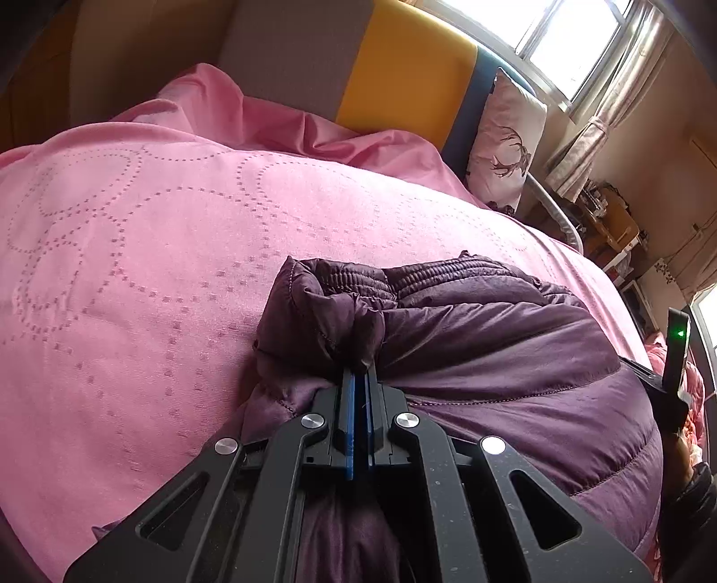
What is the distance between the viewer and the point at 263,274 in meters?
0.15

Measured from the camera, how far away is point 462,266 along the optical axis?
0.17 meters

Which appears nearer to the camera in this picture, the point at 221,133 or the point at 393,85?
the point at 221,133

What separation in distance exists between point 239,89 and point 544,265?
747mm

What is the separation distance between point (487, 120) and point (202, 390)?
3.307 ft

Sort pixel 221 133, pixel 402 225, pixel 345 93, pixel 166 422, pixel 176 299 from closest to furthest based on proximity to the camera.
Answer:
pixel 166 422
pixel 176 299
pixel 402 225
pixel 221 133
pixel 345 93

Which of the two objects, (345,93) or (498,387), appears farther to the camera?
(345,93)

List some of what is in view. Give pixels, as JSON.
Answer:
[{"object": "quilted purple puffer garment", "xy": [515, 358]}]

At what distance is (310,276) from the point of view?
12.1 cm

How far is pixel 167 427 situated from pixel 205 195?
15.4 centimetres

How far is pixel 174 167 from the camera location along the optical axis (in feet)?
0.56

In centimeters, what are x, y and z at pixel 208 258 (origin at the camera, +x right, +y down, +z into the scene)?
(-8.8, -2.4, 14.0)

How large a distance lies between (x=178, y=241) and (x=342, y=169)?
17.5 cm

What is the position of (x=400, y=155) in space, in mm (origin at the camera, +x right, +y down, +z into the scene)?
(110, -392, 675)

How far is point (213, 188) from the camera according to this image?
0.17m

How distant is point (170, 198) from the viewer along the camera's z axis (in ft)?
0.50

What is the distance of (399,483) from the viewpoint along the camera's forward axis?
0.07 m

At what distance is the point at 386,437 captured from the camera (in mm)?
77
